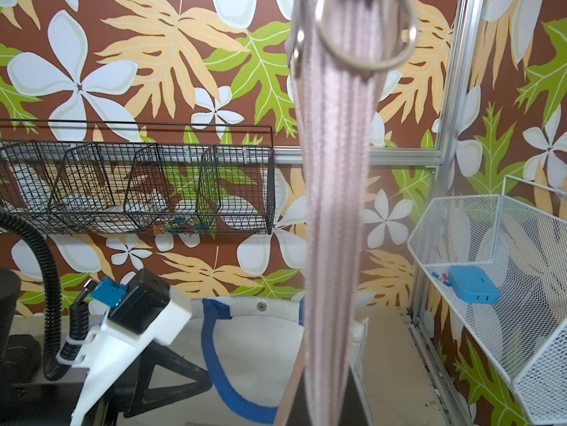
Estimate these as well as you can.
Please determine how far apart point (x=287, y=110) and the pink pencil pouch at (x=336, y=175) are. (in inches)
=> Roughly 22.1 in in a straight line.
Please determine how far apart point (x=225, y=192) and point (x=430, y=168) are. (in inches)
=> Roughly 18.3 in in a straight line.
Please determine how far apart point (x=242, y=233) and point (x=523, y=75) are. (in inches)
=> Roughly 23.4 in in a straight line.
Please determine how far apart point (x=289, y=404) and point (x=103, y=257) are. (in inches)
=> Roughly 27.4 in in a straight line.
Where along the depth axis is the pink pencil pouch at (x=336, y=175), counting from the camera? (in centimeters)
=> Close to 4.7 cm.
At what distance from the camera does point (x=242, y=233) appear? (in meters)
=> 0.694 m, roughly.
